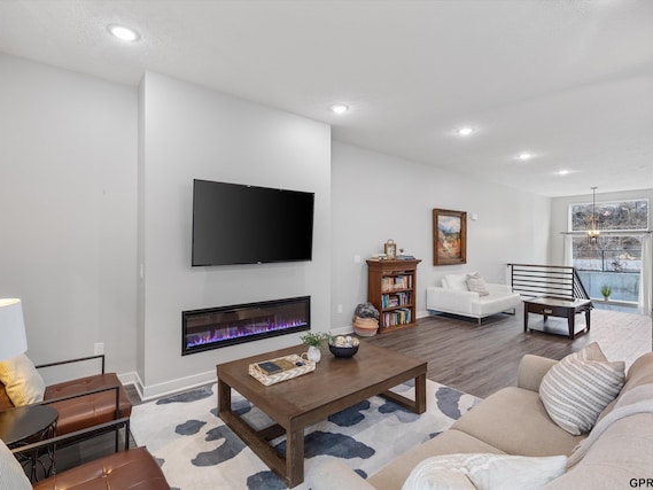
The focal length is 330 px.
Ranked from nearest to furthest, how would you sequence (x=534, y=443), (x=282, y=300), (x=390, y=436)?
(x=534, y=443), (x=390, y=436), (x=282, y=300)

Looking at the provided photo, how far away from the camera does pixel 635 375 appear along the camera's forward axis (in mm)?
1599

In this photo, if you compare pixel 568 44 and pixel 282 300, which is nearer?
pixel 568 44

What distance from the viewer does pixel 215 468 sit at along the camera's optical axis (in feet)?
6.62

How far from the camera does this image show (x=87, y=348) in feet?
9.93

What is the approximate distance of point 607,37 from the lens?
2474 mm

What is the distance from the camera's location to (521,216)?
354 inches

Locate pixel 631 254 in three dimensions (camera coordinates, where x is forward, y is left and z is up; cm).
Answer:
(899, -791, -24)

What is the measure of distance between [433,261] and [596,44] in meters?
4.40

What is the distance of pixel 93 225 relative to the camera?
3036mm

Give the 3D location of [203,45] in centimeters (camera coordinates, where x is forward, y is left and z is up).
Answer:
(258, 96, 156)

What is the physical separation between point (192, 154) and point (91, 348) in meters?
2.05

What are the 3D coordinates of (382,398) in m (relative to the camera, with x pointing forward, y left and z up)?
(2.97, -0.49, -1.36)

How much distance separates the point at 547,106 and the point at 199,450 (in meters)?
4.56

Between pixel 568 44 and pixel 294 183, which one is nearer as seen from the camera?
pixel 568 44

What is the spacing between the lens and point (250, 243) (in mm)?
3461

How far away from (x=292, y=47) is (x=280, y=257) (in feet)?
6.64

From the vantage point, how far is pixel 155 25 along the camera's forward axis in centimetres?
233

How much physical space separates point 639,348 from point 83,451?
6.32m

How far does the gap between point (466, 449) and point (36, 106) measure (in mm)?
3983

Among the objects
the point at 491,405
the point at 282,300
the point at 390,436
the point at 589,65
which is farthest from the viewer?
the point at 282,300

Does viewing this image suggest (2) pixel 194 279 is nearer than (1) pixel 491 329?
Yes

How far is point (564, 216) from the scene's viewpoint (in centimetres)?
998
